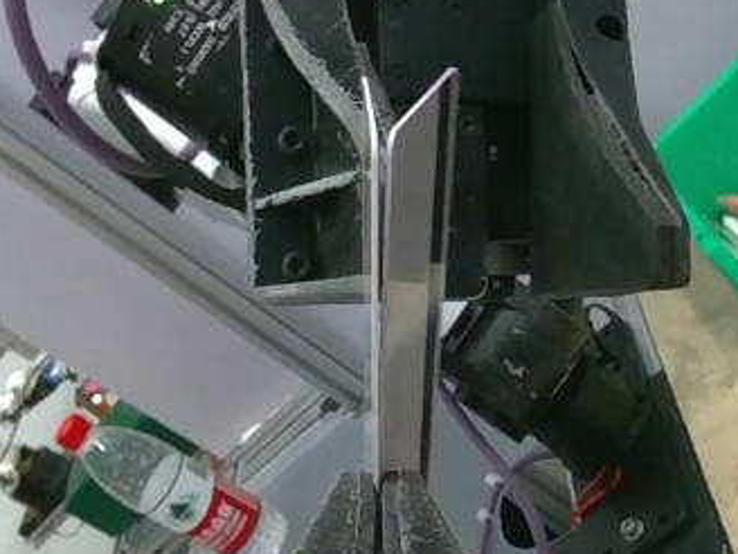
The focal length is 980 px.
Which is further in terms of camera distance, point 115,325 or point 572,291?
point 115,325

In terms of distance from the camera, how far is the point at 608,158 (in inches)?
7.79

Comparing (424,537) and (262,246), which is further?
(262,246)

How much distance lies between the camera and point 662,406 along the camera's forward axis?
24.23 inches

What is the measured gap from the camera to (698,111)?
2.134ft

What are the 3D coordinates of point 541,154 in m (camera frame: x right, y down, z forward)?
(0.041, -0.029, 0.238)

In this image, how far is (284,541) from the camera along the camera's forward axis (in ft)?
2.931

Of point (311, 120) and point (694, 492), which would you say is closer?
point (311, 120)

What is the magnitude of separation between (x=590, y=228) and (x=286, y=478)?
2.711 feet

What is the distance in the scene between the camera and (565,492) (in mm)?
641

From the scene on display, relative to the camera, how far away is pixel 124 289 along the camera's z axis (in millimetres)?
1065

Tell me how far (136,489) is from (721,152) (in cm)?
56.6

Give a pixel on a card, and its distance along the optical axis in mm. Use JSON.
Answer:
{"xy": [410, 253], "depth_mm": 157}

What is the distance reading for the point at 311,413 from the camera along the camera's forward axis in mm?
1066

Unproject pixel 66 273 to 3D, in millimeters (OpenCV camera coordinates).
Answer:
(-326, -2, 1067)

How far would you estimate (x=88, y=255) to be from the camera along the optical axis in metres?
1.034

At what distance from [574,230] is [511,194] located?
0.145ft

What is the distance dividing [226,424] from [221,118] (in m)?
0.934
